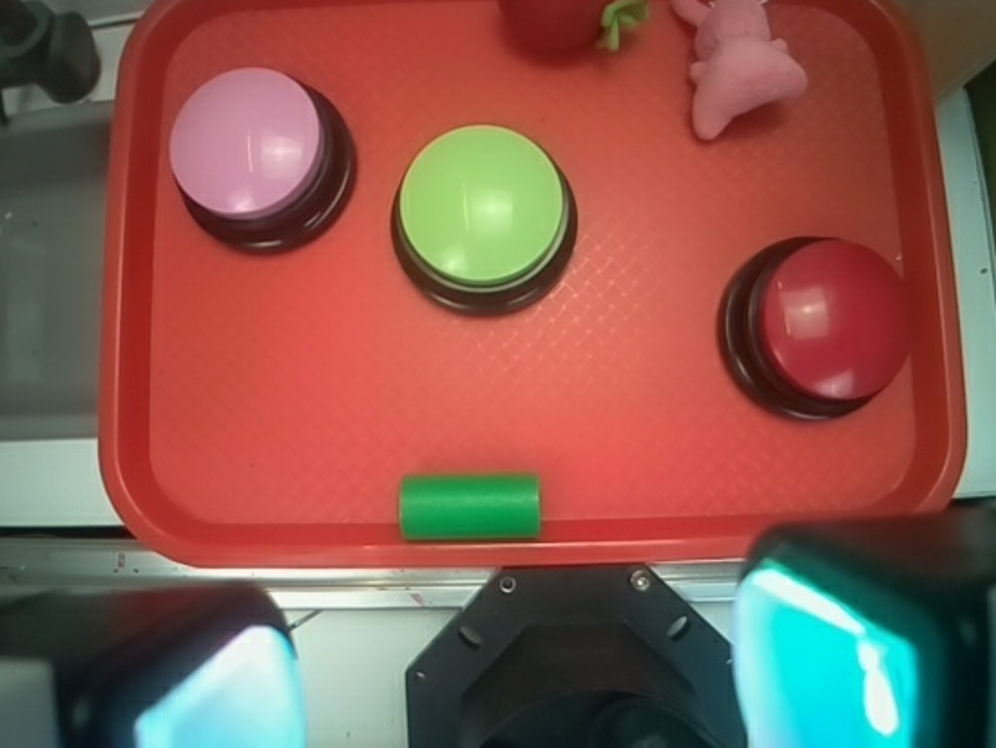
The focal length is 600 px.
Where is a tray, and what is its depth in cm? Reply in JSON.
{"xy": [156, 504], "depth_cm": 27.3}
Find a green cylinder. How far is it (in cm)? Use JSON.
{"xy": [469, 504], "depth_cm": 25.5}
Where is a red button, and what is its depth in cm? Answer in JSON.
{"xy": [832, 321], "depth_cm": 25.5}
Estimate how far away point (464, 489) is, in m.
0.258
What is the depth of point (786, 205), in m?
0.299
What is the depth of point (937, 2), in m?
0.270
